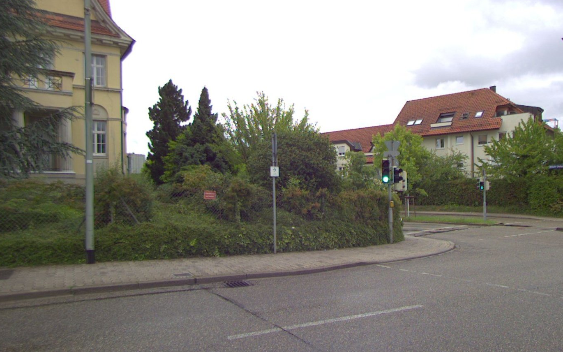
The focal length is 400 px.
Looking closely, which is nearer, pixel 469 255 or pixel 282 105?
pixel 469 255

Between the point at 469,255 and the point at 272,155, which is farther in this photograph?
the point at 272,155

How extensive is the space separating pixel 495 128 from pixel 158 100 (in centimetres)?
3748

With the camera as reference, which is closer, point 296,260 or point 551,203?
point 296,260

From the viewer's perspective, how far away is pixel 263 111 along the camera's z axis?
56.2 feet

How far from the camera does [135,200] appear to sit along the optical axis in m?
9.21

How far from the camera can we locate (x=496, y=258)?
1022cm

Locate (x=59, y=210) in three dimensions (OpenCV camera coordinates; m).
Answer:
(-5.49, 0.83, 10.33)

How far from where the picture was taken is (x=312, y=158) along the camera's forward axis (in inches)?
504

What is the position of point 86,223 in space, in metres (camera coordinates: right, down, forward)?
(-3.99, 0.93, 8.50)

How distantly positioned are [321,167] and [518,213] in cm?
2743

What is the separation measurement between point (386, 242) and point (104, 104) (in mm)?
16131

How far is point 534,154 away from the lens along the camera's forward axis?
1309 inches

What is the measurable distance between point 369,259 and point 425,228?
51.1ft

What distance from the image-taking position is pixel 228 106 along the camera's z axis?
662 inches

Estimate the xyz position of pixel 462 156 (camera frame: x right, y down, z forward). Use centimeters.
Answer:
(2118, -217, 4637)

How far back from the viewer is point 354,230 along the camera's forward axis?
12954 mm

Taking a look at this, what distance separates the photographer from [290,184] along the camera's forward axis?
1152 cm

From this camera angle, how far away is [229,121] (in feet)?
56.8

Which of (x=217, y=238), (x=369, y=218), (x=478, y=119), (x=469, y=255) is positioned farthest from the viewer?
(x=478, y=119)

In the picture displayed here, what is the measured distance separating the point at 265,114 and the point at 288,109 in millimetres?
1013

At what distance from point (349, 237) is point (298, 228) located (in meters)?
2.09

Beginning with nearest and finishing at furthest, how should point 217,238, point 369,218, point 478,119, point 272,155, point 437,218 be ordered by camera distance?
1. point 217,238
2. point 272,155
3. point 369,218
4. point 437,218
5. point 478,119
